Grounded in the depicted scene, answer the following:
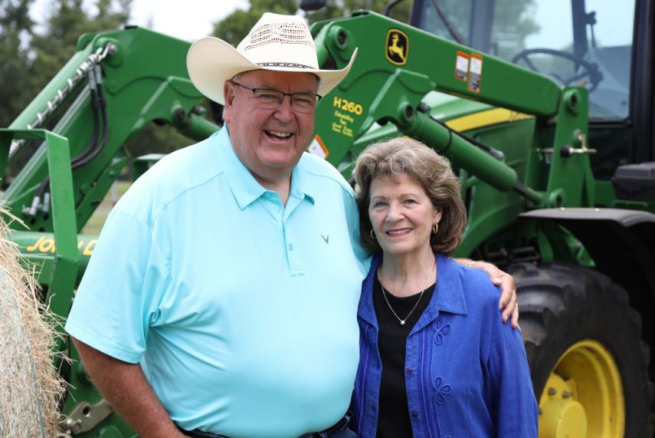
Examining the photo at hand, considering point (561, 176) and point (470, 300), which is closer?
point (470, 300)

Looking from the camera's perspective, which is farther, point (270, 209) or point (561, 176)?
point (561, 176)

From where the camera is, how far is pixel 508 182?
14.5 feet

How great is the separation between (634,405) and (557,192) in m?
1.25

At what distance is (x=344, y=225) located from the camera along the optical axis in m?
2.62

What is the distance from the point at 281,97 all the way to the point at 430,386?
102 centimetres

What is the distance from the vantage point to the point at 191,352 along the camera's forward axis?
2.15 metres

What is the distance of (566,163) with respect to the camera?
4672mm

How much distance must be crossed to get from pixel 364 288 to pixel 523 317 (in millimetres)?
1285

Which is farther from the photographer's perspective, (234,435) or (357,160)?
(357,160)

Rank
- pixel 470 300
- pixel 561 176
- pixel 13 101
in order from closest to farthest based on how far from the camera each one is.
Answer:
pixel 470 300, pixel 561 176, pixel 13 101

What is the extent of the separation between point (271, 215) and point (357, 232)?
1.68ft

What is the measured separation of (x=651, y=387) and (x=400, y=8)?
925 inches

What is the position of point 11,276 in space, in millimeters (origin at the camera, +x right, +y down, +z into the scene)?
(-981, 179, 2439)

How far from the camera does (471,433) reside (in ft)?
8.21

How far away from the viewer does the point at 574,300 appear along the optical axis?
12.5ft

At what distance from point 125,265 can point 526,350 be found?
2.13 meters

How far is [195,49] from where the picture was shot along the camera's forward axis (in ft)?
8.06

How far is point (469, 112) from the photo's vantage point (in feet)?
15.8

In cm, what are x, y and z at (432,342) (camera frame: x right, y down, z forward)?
(34, 40, 252)

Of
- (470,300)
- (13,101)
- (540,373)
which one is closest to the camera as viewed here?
(470,300)

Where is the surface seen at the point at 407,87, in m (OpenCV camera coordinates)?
(0.40, -0.66, 3.91)

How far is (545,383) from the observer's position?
146 inches
